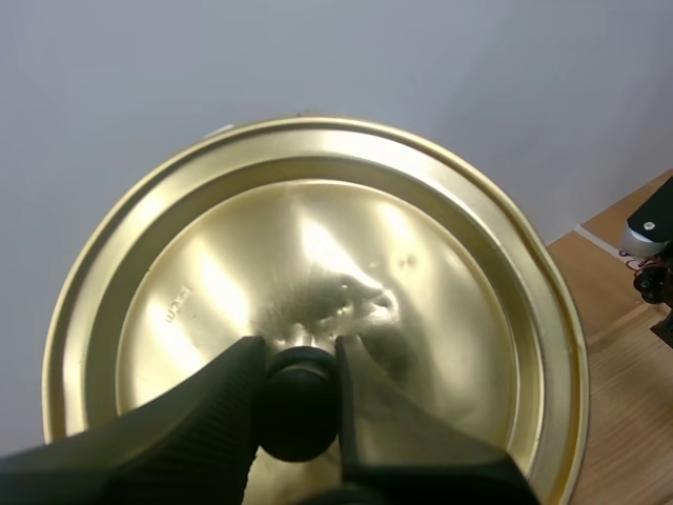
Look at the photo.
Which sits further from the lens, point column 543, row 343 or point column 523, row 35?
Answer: Point column 523, row 35.
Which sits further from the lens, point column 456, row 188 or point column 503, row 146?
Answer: Point column 503, row 146.
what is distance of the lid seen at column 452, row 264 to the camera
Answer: Looks like 14.3 centimetres.
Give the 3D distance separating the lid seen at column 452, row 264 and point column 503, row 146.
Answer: Best guess: 36.6 centimetres.
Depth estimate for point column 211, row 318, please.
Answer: I'd say 14.3 centimetres.
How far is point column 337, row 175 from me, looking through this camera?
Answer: It's roughly 14.6 centimetres from the lens.
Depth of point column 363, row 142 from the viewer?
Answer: Somewhere near 14.2 centimetres.
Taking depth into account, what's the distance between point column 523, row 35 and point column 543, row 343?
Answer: My estimate is 36.1 centimetres.
